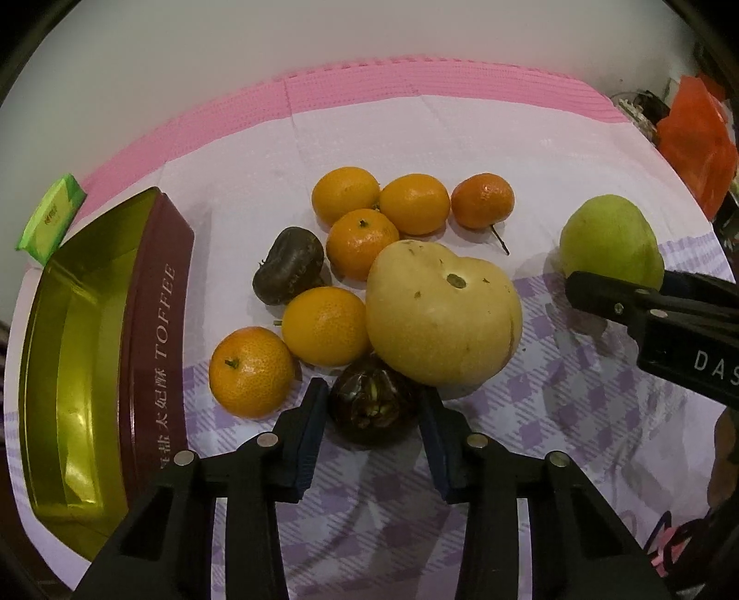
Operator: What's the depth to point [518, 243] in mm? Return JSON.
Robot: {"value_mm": 163}
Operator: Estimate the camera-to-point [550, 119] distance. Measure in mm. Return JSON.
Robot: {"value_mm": 247}
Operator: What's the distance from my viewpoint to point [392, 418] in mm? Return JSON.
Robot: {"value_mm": 107}
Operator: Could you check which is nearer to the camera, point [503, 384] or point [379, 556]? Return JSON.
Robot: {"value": "point [379, 556]"}
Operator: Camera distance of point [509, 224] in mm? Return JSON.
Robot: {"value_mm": 170}
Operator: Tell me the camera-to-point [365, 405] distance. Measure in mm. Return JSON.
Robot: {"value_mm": 107}
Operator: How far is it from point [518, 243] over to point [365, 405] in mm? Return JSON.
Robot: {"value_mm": 140}
